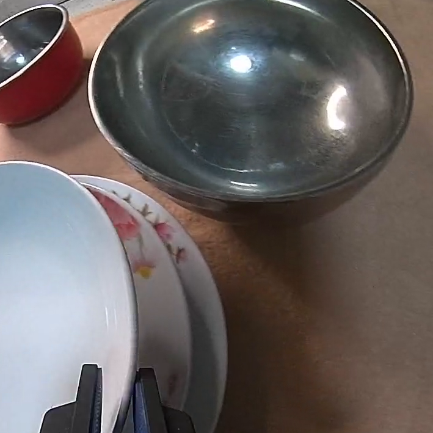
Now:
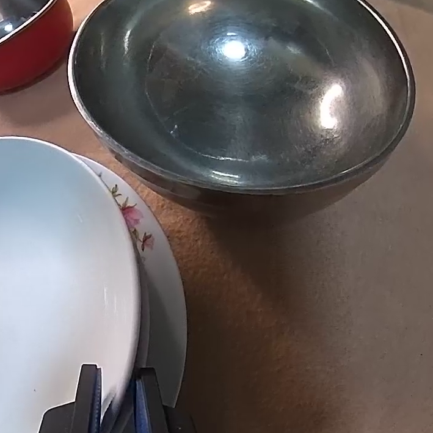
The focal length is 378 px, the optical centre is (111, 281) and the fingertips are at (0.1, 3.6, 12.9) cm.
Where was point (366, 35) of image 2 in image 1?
[362, 33]
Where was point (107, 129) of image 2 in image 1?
[133, 152]
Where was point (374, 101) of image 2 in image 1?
[377, 97]
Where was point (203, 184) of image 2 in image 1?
[225, 196]
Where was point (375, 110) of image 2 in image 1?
[378, 106]
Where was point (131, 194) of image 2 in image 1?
[161, 211]
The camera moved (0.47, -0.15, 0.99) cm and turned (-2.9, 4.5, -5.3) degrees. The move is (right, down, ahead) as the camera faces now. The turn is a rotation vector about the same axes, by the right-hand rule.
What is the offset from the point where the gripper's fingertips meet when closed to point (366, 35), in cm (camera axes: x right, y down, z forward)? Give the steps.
Match in image 1: (362, 33)
Lens distortion: too large to triangulate
Depth ≈ 11.0 cm
Right of the camera ≈ 11.2 cm
Down from the camera ≈ -10.9 cm
Offset = (right, down, depth) - fingertips = (11.2, -10.9, 11.0) - (0.1, 3.6, 12.9) = (11.1, -14.5, -1.9) cm
If I closed now, would that point be between the fingertips? no
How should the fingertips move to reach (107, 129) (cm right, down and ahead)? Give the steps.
Match in image 1: (133, 152)
Lens distortion: too large to triangulate
Depth ≈ 13.4 cm
Right of the camera ≈ -0.1 cm
Down from the camera ≈ -5.7 cm
Offset = (right, down, depth) - fingertips = (-0.1, -5.7, 13.4) - (0.1, 3.6, 12.9) = (-0.2, -9.3, 0.5) cm
If I closed now, would that point be between the fingertips? no
